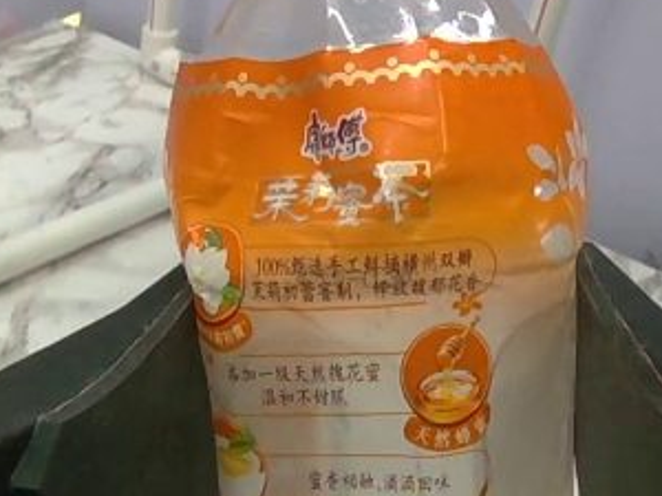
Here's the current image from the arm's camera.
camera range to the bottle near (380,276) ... 0.105 m.
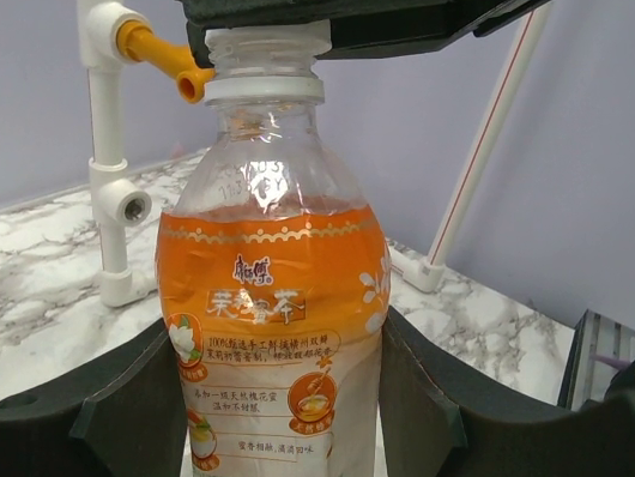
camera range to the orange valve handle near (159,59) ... 0.328 m.
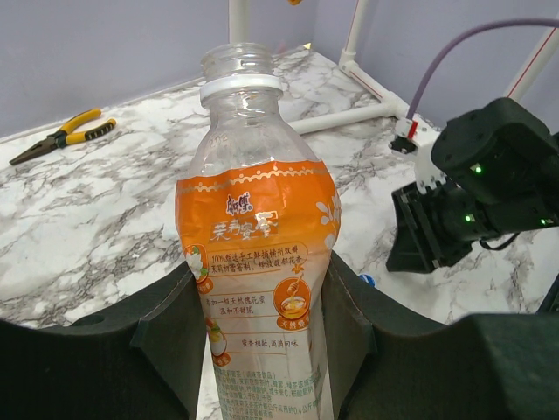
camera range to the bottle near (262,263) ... 0.104 m.
